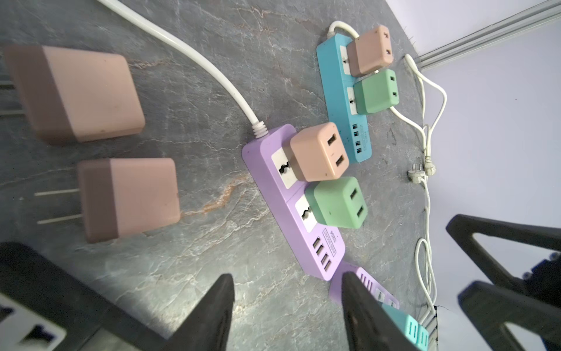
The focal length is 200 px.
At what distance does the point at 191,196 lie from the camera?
15.7 cm

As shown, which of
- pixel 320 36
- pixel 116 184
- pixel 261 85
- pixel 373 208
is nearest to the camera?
pixel 116 184

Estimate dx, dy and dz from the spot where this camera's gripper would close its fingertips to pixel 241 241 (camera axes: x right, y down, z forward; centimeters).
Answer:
(-3.8, 0.9, 8.8)

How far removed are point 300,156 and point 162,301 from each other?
144 mm

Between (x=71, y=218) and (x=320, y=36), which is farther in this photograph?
(x=320, y=36)

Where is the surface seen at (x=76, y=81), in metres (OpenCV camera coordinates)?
(-0.105, -0.043, 0.099)

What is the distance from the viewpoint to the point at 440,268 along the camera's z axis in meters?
0.586

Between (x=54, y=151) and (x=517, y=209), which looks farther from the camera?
(x=517, y=209)

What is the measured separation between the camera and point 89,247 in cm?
11.8

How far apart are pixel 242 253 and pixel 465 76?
30.65 inches

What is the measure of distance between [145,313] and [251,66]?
0.692 feet

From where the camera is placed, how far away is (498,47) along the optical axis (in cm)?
53.7

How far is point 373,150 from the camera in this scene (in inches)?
14.39

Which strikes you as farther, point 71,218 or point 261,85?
point 261,85

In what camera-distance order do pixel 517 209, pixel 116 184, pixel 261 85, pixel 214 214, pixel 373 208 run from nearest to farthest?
pixel 116 184, pixel 214 214, pixel 261 85, pixel 373 208, pixel 517 209

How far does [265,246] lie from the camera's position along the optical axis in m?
0.199

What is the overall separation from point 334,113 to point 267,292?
0.221m

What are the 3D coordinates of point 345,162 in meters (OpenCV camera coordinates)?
(0.052, -0.007, 0.165)

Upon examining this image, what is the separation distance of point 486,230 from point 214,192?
201 mm

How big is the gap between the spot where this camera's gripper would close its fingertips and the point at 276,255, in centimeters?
11.7

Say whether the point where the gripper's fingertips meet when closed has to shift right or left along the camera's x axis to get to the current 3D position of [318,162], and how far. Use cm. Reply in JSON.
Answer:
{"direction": "right", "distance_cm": 2.9}

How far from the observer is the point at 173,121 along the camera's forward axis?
15.2 centimetres

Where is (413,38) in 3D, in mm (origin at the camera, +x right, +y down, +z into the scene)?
(378, -364, 574)

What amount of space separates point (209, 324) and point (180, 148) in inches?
4.80

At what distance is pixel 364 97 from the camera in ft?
0.851

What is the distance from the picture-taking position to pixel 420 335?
10.04 inches

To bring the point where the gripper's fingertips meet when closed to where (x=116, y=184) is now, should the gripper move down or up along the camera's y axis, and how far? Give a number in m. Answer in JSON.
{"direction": "up", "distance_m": 0.045}
